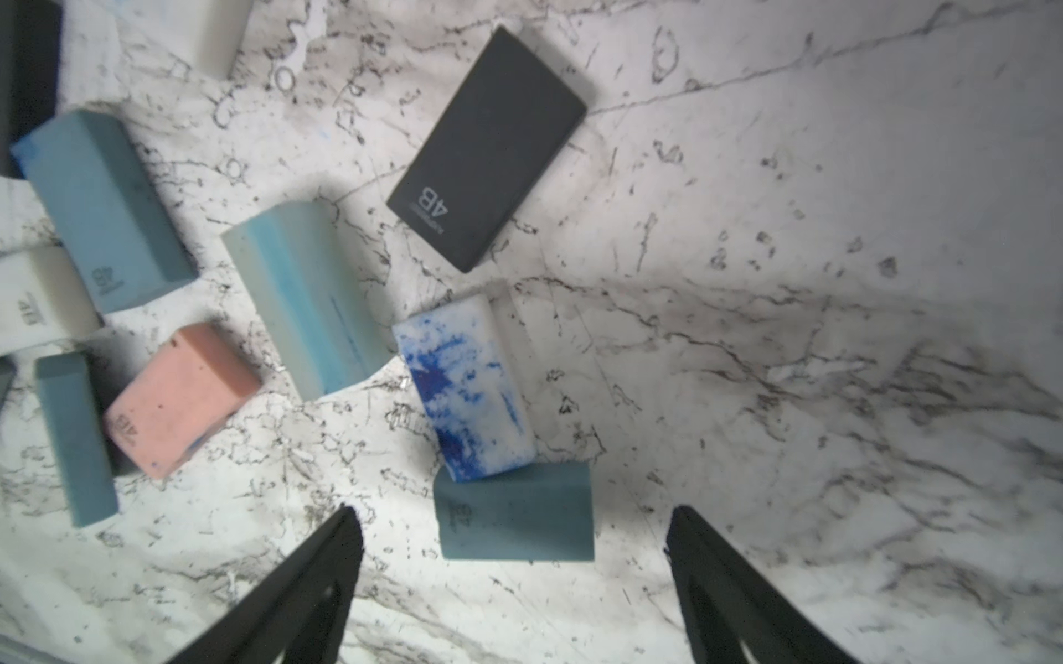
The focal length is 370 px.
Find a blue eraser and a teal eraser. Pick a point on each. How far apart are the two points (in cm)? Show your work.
Blue eraser: pixel (79, 162), depth ≈ 9.5 cm
Teal eraser: pixel (522, 515), depth ≈ 10.5 cm
Offset in the image plane ≈ 14.4 cm
Depth offset = 10.5 − 9.5 = 1.0 cm
Distance = √(offset in the image plane² + depth offset²) = √(14.4² + 1.0²) = 14.4 cm
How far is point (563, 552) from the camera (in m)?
0.106
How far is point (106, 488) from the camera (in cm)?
11.3
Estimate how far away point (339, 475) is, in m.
0.120
